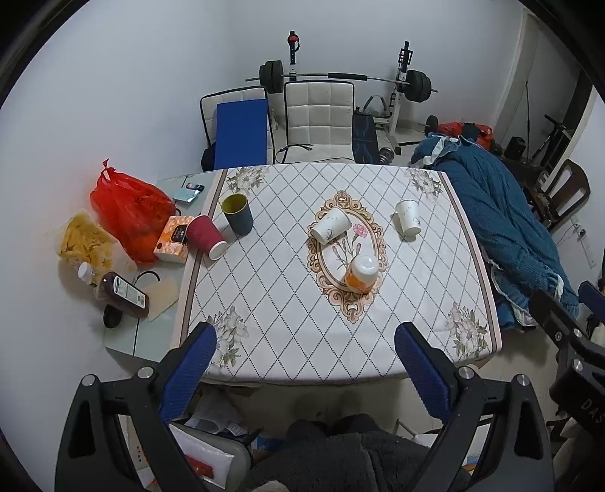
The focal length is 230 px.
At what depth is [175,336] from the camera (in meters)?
0.52

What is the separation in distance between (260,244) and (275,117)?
6.893 feet

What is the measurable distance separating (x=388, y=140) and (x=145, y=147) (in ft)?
7.34

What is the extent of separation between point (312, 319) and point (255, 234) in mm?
297

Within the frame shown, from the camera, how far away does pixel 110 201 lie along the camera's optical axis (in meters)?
0.48

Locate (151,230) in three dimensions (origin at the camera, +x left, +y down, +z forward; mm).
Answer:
(478, -81, 607)

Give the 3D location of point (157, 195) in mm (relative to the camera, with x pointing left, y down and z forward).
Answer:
(472, -196, 618)

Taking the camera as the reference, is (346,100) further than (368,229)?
Yes

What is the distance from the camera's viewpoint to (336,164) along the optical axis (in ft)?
2.65

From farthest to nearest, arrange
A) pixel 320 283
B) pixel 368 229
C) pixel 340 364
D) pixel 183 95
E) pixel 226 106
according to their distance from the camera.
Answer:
pixel 226 106 → pixel 183 95 → pixel 368 229 → pixel 320 283 → pixel 340 364

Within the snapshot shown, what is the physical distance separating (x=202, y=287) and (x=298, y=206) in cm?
37.6

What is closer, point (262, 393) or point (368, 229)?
point (368, 229)

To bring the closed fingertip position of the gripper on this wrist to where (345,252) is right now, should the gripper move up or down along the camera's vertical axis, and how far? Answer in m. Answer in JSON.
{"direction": "up", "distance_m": 0.046}

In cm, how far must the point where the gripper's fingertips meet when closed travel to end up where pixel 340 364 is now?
41.7

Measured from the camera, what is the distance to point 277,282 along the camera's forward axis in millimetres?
589

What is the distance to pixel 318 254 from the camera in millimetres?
626

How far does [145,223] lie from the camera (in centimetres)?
58.5

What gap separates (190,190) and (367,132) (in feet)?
5.69

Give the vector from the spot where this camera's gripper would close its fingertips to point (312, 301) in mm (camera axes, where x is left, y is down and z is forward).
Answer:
(-21, 76, 430)

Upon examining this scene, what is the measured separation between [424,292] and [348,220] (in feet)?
0.94

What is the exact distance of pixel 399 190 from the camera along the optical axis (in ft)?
2.42

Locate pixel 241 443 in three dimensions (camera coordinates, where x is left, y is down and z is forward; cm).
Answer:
(23.1, 69.2, 62.6)

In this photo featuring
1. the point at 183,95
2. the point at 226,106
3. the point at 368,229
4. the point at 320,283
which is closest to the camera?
the point at 320,283

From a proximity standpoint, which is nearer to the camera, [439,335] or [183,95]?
[439,335]

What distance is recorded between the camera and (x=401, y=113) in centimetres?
213.1

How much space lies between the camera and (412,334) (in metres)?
0.10

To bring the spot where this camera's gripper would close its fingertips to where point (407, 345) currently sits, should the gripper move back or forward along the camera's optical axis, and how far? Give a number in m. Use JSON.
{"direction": "back", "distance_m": 0.034}
